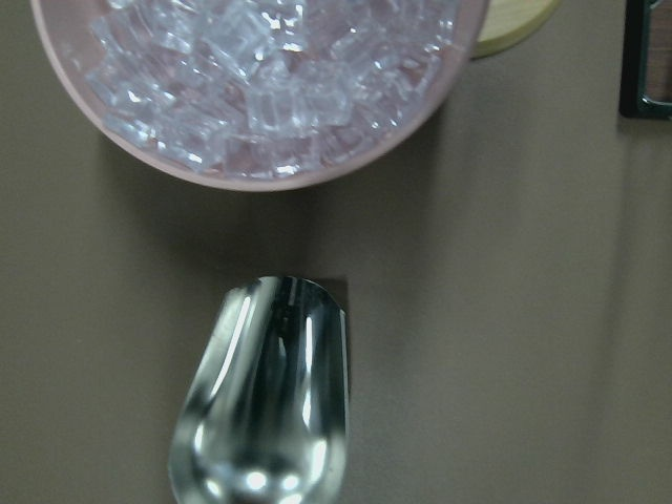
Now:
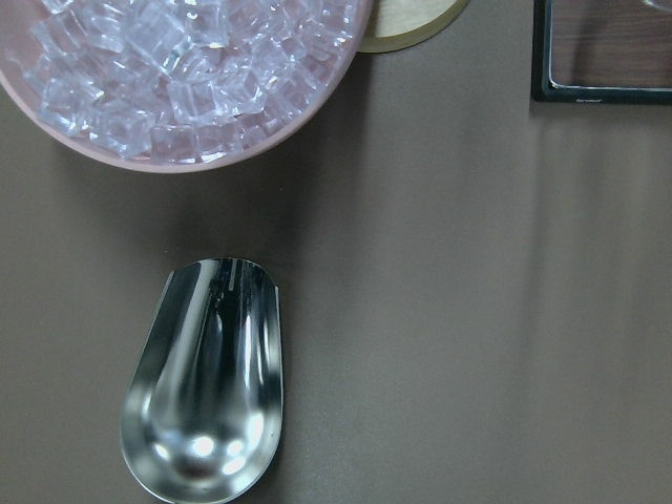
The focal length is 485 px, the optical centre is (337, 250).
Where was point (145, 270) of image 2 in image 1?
[196, 286]
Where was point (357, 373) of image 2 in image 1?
[421, 403]
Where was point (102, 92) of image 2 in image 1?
[172, 97]
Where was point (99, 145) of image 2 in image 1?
[166, 155]
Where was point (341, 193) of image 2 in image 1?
[411, 210]
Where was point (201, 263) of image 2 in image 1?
[260, 281]
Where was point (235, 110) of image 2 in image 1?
[315, 120]
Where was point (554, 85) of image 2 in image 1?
[647, 100]
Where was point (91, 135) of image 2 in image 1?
[159, 145]
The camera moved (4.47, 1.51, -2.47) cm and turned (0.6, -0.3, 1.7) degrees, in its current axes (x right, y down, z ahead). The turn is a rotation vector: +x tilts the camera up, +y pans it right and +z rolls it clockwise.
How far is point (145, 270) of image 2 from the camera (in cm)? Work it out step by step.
In image 1: (196, 286)
Lens distortion: small
With the camera's turn undone = (196, 286) rotated by (-0.6, 0.3, -1.7) degrees = (200, 295)
Shift in x = 200 − 145 = 55 px
Pixels from centre = 200 − 337 = -137 px
Depth = (focal length × move right − pixels from centre × move ahead) ÷ shift = (485 × 4.47 − (-137) × (-2.47)) ÷ 55 = (2167.95 − 338.39) ÷ 55 = 1829.56 ÷ 55 = 33.3 cm
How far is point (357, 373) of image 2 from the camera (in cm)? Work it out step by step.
In image 1: (421, 403)
Lens distortion: small
With the camera's turn undone = (421, 403) rotated by (-0.6, 0.3, -1.7) degrees = (429, 406)
Shift in x = 429 − 357 = 72 px
Pixels from centre = 429 − 337 = 92 px
Depth = (focal length × move right − pixels from centre × move ahead) ÷ shift = (485 × 4.47 − 92 × (-2.47)) ÷ 72 = (2167.95 − (-227.24)) ÷ 72 = 2395.19 ÷ 72 = 33.3 cm
